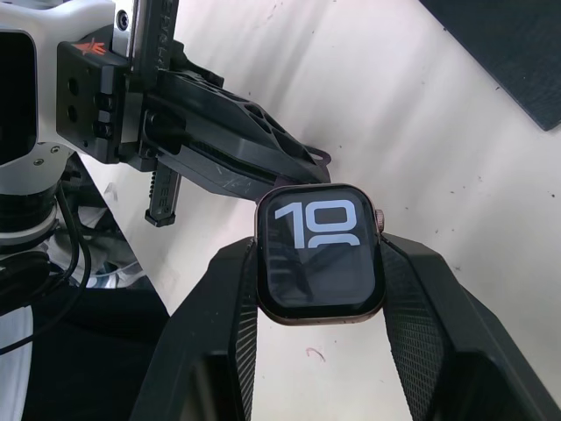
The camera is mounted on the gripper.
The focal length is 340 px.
Between the point at <300, 323> and the point at <315, 74>, the one more in the foreground is the point at <300, 323>.
In camera coordinates, the point at <287, 32> has a depth of 0.232 meters.
In the real scene, the point at <523, 115> and the point at <315, 74> are separated by 0.115 meters, point to point.
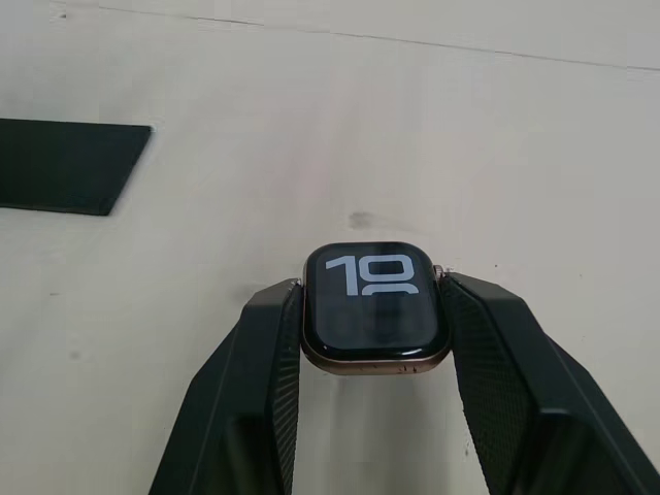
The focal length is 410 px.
Between the point at <116, 239> and the point at <314, 288>, the one more in the foreground is the point at <314, 288>.
In camera coordinates, the point at <387, 462> has a depth of 0.108 meters.
In the real scene, the point at <116, 239> and the point at <353, 145> are separated by 0.111 meters, point to point.
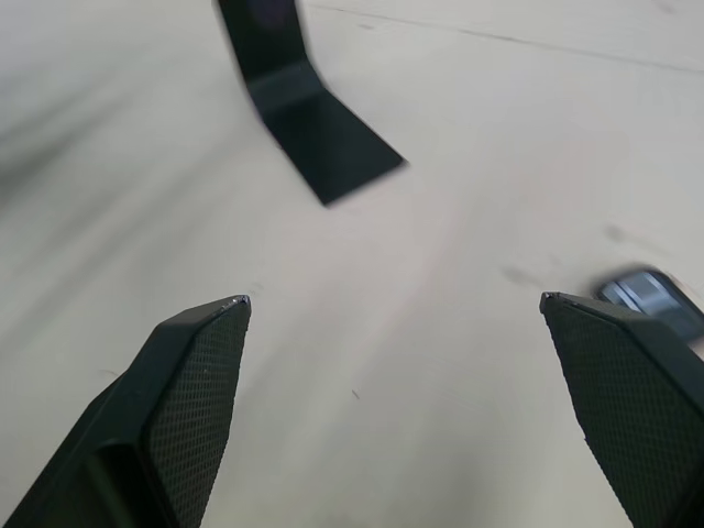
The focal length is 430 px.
Between the point at <193, 363> and the point at <399, 339>, the one more in the foreground is the point at <193, 363>.
In camera coordinates, the point at <244, 53> has a depth of 0.279 meters.
In the real scene, the point at <341, 143> and the point at <157, 206> are separated by 0.109 meters, point to point.
